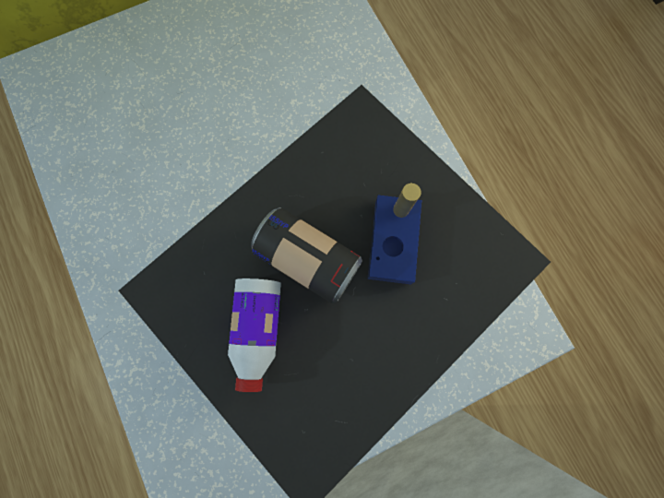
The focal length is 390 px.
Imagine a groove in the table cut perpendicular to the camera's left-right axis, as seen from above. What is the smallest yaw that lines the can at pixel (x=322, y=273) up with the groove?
about 59 degrees

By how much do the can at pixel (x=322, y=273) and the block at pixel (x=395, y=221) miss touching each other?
about 1.1 centimetres

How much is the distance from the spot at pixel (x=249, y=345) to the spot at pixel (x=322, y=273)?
about 11.3 centimetres

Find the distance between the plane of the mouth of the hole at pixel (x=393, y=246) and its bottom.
about 0.9 centimetres

